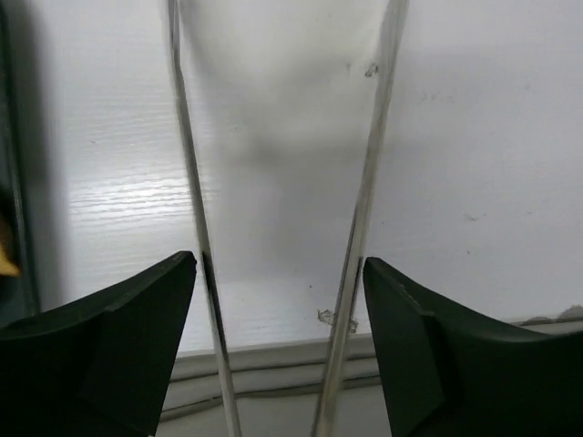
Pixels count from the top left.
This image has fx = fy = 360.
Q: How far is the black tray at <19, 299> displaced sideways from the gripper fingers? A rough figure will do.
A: 166 mm left.
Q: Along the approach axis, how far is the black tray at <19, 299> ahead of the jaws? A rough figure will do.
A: 20 mm.
